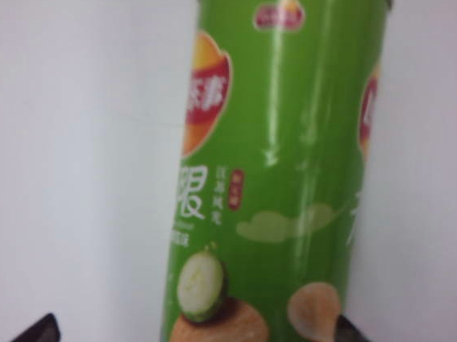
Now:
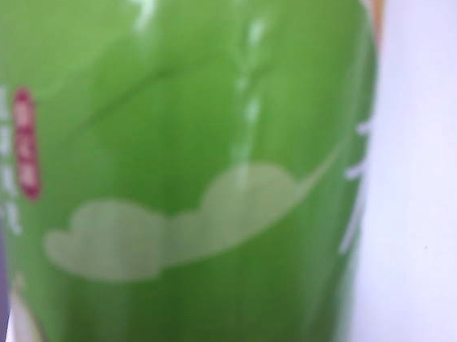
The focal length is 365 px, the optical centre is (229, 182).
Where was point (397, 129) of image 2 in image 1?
out of view
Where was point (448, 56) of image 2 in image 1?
out of view
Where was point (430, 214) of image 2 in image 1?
out of view
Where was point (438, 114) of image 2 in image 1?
out of view
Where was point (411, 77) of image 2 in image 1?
out of view
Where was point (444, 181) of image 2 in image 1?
out of view
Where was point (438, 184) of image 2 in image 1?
out of view
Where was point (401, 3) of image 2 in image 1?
out of view
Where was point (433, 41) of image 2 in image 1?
out of view
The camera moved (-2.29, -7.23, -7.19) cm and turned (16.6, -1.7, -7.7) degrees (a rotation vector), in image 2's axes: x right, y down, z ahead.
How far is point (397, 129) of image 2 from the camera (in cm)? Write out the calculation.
Match in image 1: out of view, so can't triangulate
Depth ~ 26.6 cm
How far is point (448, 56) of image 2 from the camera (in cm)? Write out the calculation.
Match in image 1: out of view, so can't triangulate
Depth ~ 27.0 cm
